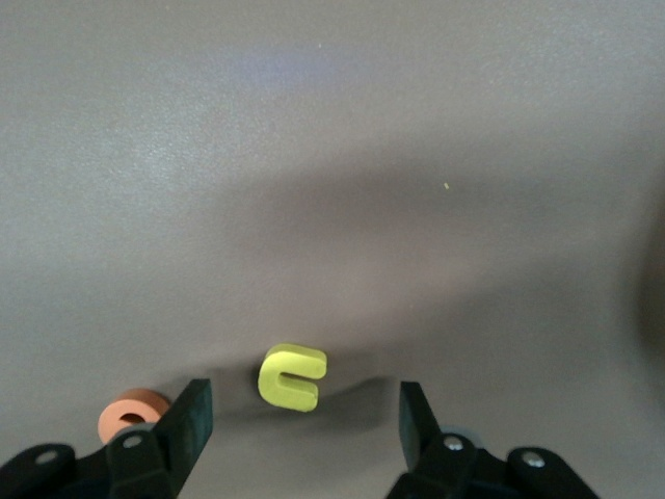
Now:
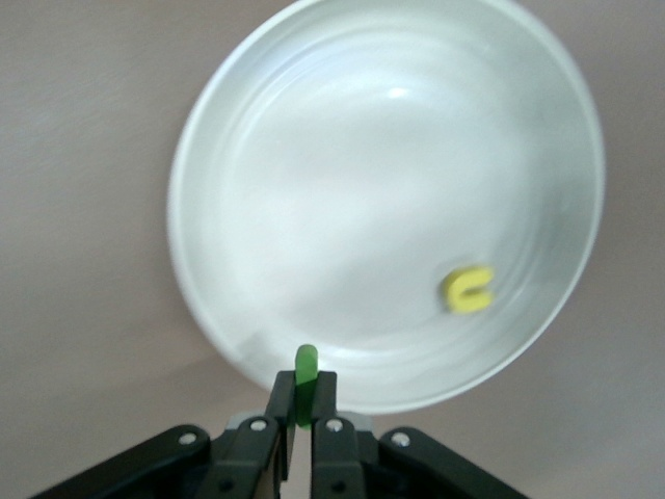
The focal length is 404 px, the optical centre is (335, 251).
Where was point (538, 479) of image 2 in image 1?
out of view
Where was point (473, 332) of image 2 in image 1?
out of view
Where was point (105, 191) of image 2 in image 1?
[613, 175]
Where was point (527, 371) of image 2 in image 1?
out of view
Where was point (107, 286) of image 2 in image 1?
[574, 293]
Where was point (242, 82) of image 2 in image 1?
out of view
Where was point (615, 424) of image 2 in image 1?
out of view
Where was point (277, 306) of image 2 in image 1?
out of view
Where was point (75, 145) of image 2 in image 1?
[600, 115]
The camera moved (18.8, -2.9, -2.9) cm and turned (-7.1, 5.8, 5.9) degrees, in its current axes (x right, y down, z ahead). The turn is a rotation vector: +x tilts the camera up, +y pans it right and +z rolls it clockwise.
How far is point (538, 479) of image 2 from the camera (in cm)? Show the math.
Same point in image 1: out of view, so can't triangulate
Depth by eye ≈ 27.4 cm
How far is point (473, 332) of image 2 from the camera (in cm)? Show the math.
Same point in image 1: out of view, so can't triangulate
Depth by eye ≈ 22.1 cm
